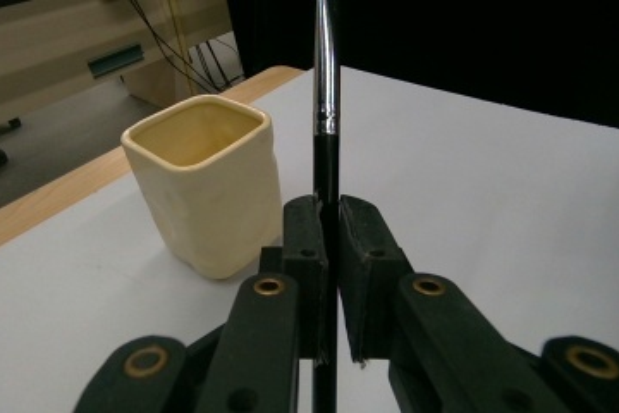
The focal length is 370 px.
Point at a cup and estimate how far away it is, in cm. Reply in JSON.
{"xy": [205, 184], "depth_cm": 22.1}
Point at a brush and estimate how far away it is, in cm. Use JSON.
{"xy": [325, 85], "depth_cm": 8.8}
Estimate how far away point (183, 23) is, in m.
1.469
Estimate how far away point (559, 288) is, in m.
0.261
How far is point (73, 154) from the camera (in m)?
1.583
